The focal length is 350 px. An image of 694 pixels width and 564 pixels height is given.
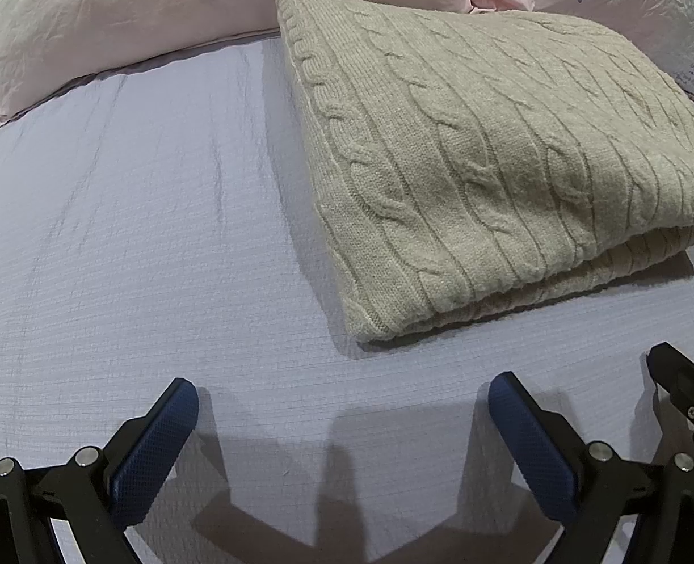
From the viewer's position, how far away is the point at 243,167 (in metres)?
0.172

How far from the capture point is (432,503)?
104 mm

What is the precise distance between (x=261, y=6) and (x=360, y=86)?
0.198m

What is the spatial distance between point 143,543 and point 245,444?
6.3cm

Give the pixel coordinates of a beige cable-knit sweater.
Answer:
[504,167]

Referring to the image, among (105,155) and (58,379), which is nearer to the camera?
(58,379)

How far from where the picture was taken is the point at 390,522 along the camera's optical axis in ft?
0.331

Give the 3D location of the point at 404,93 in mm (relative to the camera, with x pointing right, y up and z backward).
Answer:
(20, 64, -107)

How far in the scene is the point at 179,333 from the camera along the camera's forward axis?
0.131 metres

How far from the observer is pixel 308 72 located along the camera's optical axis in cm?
12.1

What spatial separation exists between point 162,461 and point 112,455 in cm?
2.0

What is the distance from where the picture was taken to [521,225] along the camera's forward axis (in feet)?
0.373

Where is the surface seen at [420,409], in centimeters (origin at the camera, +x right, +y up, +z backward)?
(2.6, -4.6, -12.0)

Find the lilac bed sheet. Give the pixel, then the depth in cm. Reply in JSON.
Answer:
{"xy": [118, 252], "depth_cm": 14.8}

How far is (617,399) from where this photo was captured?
0.118 metres

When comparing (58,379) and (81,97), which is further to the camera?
(81,97)

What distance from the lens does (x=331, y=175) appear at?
113mm

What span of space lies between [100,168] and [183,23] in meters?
0.145
